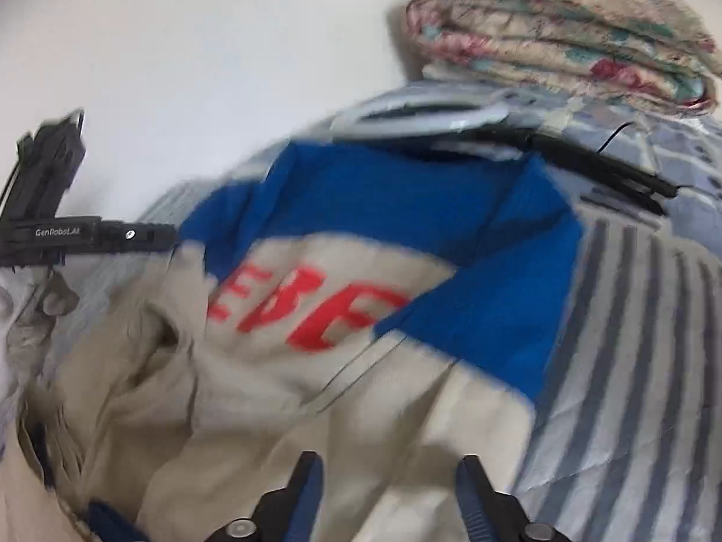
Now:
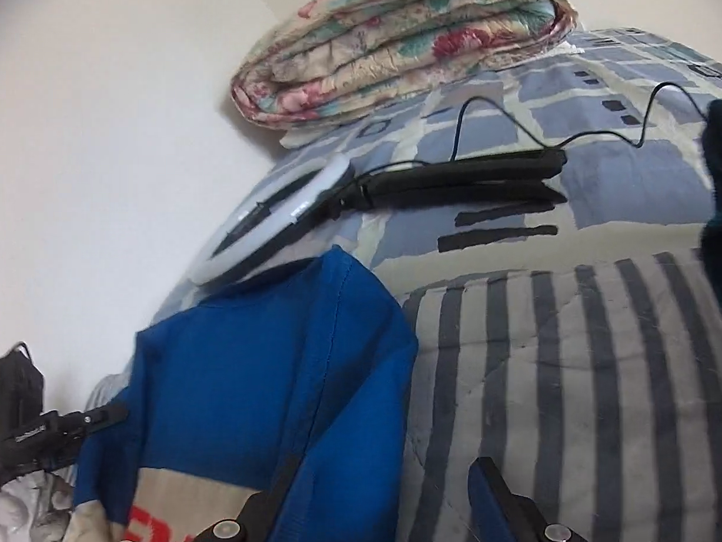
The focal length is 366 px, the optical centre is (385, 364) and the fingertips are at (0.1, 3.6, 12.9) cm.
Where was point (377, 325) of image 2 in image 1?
[558, 209]
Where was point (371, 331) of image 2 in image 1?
[551, 210]
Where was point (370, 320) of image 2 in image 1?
[553, 204]
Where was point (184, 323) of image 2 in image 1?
[338, 157]
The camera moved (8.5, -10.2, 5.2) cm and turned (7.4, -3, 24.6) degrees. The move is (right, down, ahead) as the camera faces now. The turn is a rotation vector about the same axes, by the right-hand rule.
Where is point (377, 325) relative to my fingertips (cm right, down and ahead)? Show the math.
Same point in image 1: (558, 209)
Lens distortion: too large to triangulate
Depth by eye: about 17.9 cm
Right of the camera = (x - centre x) * depth / focal length = (377 - 385) * 17.9 / 366 = -0.4 cm
Down from the camera = (y - centre y) * depth / focal length = (325 - 364) * 17.9 / 366 = -1.9 cm
Offset = (right, down, depth) - fingertips = (-0.4, -1.9, 17.9) - (0.1, 3.6, 12.9) = (-0.5, -5.5, 5.0) cm
Is that point where the fingertips would close? no
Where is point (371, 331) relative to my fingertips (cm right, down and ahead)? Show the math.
Same point in image 1: (551, 210)
Lens distortion: too large to triangulate
Depth by eye: about 17.8 cm
Right of the camera = (x - centre x) * depth / focal length = (371 - 385) * 17.8 / 366 = -0.7 cm
Down from the camera = (y - centre y) * depth / focal length = (331 - 364) * 17.8 / 366 = -1.6 cm
Offset = (right, down, depth) - fingertips = (-0.7, -1.6, 17.8) - (0.1, 3.6, 12.9) = (-0.8, -5.2, 4.9) cm
Is that point where the fingertips would close? no
